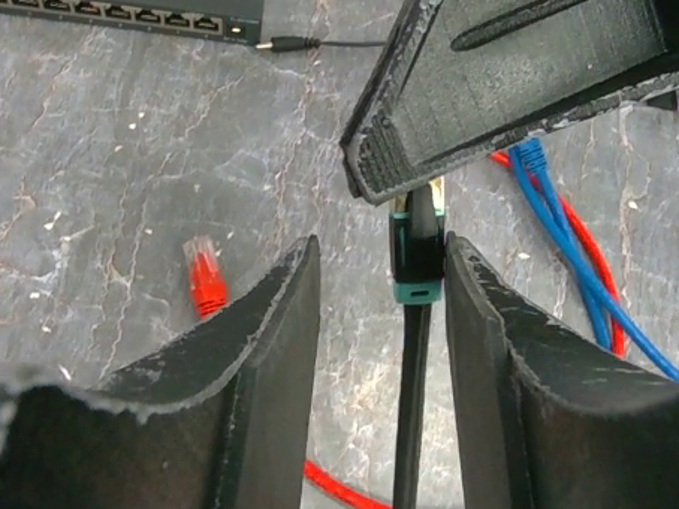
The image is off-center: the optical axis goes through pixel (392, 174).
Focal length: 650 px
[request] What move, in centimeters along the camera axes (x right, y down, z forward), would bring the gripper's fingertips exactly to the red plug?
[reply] (-7.9, 2.9, 13.5)
